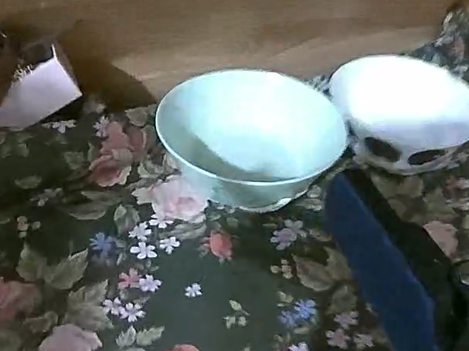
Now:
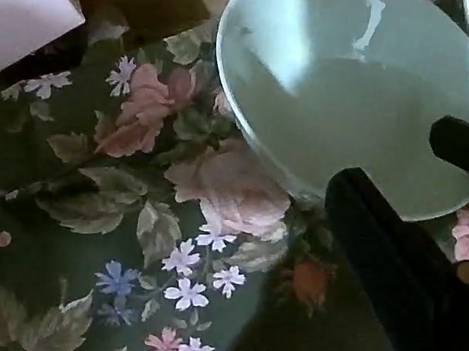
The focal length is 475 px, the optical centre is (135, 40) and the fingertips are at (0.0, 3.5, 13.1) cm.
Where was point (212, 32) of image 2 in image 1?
[154, 110]
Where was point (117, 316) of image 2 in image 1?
[102, 262]
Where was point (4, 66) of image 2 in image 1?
[42, 116]
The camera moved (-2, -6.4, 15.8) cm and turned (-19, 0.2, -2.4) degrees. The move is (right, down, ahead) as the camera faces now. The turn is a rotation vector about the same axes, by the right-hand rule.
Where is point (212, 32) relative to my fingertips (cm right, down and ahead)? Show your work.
In image 1: (154, 110)
Lens distortion: small
With the camera's turn undone = (154, 110) rotated by (19, -0.2, 2.4) degrees = (153, -48)
Disparity in y = -48 - 32 = -80 px
Pixels from centre = -48 - 40 = -88 px
Depth = (focal length * move down - pixels from centre * move ahead) / disparity = (475 * (-6.4) - (-88) * 15.8) / (-80) = (-3040 - (-1390.4)) / (-80) = -1649.6 / (-80) = 20.6 cm
Right of the camera = (x - centre x) * depth / focal length = (212 - 135) * 20.6 / 475 = 3.3 cm
Down from the camera = (y - centre y) * depth / focal length = (32 - 40) * 20.6 / 475 = -0.3 cm
Offset = (right, down, depth) - fingertips = (3.3, -0.3, 20.6) - (0.0, 3.5, 13.1) = (3.3, -3.8, 7.5) cm
Between the fingers? no
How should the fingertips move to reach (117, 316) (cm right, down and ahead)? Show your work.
In image 1: (102, 262)
Lens distortion: large, but it has little effect on this depth
With the camera's turn undone = (102, 262) rotated by (19, -0.2, 2.4) degrees = (98, 89)
Disparity in y = 89 - 316 = -227 px
Pixels from centre = 89 - 40 = 49 px
Depth = (focal length * move down - pixels from centre * move ahead) / disparity = (475 * (-6.4) - 49 * 15.8) / (-227) = (-3040 - 774.2) / (-227) = -3814.2 / (-227) = 16.8 cm
Right of the camera: about -0.7 cm
Down from the camera: about 11.2 cm
Offset = (right, down, depth) - fingertips = (-0.7, 11.2, 16.8) - (0.0, 3.5, 13.1) = (-0.7, 7.7, 3.7) cm
Between the fingers? no
